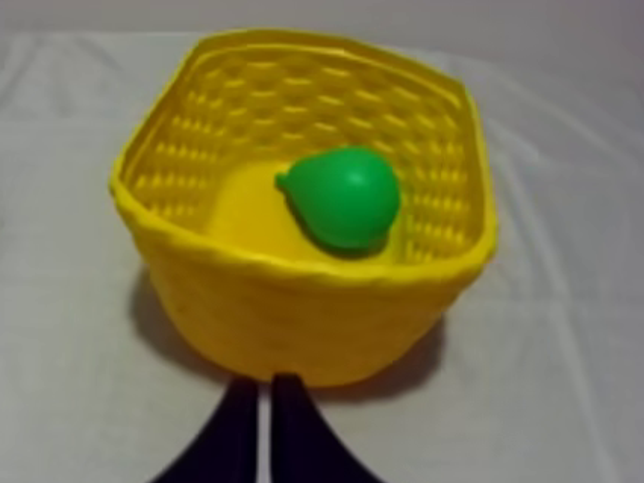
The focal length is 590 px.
viewer distance to the spot at pixel (553, 417) (centimeters) = 31.3
measured depth of the spot at pixel (562, 412) (centimeters) = 31.6
camera range to the spot at pixel (123, 444) (centimeters) = 26.4
front-most of the spot at pixel (559, 315), the spot at pixel (512, 180) = spot at pixel (559, 315)
z offset the spot at pixel (537, 347) from the spot at pixel (47, 339) (centimeters) = 4.8
measured distance the spot at pixel (47, 339) to the spot at pixel (123, 444) (centimeters) = 8.0
